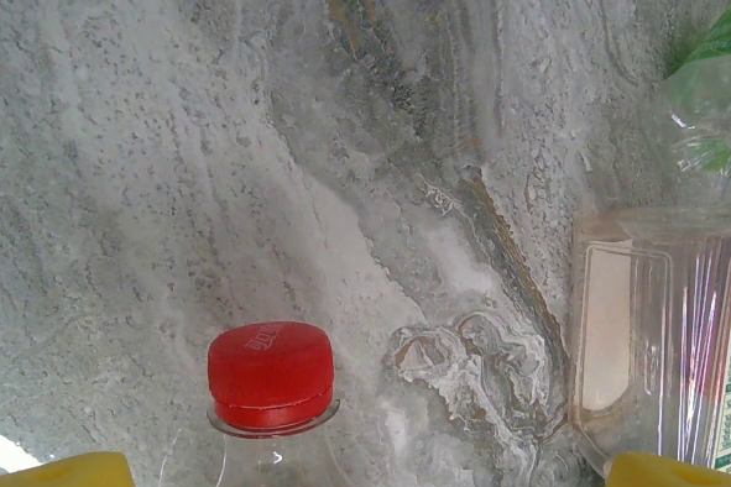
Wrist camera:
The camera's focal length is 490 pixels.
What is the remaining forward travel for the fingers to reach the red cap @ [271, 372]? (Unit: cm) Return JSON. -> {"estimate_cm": 2.0}
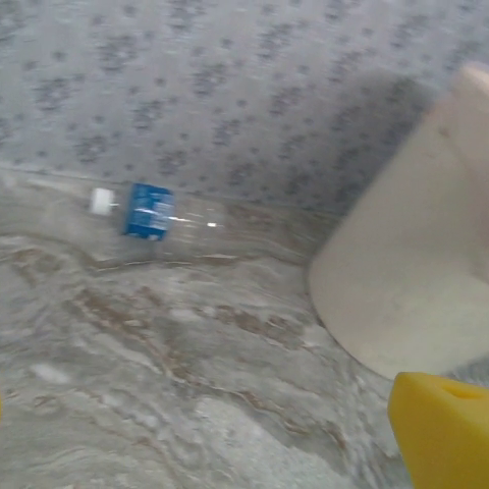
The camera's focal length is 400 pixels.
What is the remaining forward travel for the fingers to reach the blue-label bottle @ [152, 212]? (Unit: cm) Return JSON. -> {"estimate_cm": 35.1}
